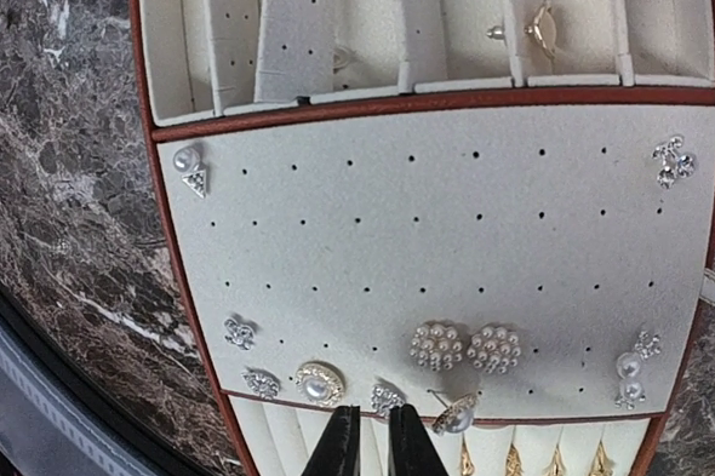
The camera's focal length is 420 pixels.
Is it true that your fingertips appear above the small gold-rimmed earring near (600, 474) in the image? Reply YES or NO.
YES.
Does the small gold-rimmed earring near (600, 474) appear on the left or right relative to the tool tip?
right
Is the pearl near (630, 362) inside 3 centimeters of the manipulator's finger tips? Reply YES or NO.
NO.
